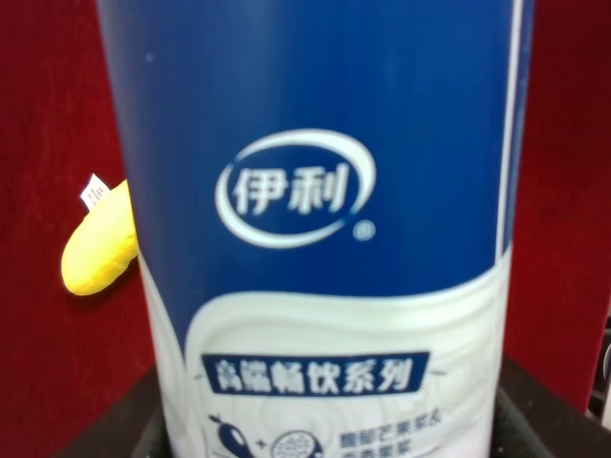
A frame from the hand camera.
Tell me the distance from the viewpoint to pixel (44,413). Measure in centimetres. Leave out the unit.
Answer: 39
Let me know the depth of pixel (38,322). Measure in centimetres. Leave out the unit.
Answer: 40
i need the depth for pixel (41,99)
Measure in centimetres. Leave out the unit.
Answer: 43
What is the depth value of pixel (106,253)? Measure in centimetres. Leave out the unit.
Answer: 37
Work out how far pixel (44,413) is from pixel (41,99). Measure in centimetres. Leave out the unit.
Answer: 22
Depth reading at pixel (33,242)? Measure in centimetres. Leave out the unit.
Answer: 42
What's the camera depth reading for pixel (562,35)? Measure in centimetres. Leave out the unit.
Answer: 40
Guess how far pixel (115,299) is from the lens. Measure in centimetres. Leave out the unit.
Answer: 40
